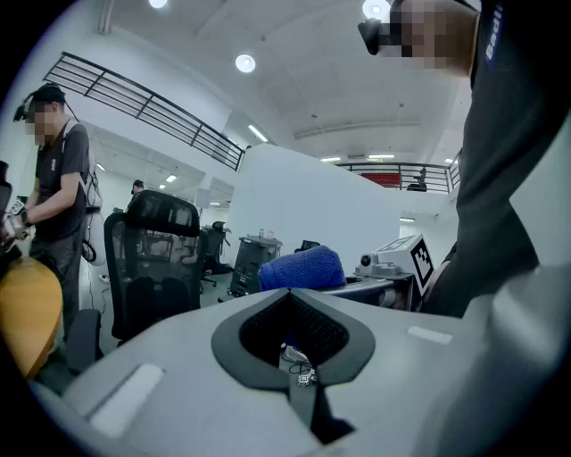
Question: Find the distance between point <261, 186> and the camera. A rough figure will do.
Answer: That's 3.0 meters.

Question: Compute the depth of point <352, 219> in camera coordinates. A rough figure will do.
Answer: Estimated at 2.0 meters.

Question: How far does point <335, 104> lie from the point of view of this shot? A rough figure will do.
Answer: Roughly 3.5 meters.

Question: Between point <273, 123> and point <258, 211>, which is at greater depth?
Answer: Point <273, 123> is more distant.

